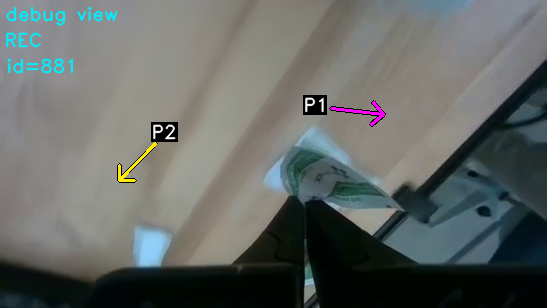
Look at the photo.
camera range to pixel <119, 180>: 21.8cm.
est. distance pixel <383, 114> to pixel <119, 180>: 21.8cm.
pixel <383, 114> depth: 22.6cm.
